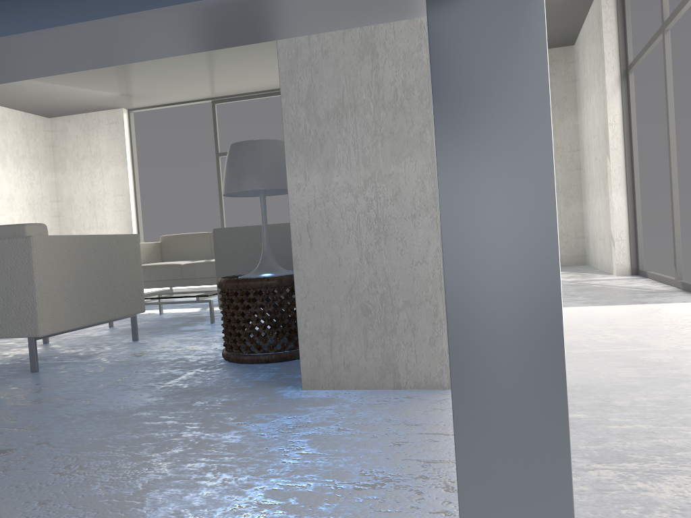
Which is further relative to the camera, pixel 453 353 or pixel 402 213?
pixel 402 213

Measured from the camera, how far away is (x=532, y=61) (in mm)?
523

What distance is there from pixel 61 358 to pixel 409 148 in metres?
2.09

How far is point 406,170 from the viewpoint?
184 centimetres

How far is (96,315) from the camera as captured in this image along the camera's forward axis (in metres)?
2.93

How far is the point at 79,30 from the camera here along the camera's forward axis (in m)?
0.61

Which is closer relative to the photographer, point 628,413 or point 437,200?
point 628,413

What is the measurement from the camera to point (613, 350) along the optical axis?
2.24m

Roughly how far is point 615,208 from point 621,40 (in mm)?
1412

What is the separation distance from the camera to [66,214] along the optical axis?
854 cm

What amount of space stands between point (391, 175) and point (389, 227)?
0.16 metres

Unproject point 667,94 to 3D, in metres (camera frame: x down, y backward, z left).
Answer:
(-1.10, -3.98, -2.15)

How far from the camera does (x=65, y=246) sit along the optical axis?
2746 mm

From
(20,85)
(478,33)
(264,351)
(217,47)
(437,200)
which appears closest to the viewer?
(478,33)

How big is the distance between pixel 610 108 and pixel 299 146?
4.13 m

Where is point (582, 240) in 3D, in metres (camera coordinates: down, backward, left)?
(-0.21, -6.88, -2.72)

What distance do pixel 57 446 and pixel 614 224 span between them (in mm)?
4818

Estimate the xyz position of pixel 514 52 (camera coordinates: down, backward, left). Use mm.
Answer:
(-182, -526, -149)

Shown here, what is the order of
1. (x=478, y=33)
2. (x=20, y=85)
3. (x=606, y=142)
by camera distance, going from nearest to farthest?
(x=478, y=33) → (x=606, y=142) → (x=20, y=85)

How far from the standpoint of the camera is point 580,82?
6.51m

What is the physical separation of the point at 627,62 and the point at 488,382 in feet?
17.4

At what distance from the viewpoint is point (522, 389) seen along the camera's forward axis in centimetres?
54

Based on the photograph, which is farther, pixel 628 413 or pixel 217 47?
pixel 628 413
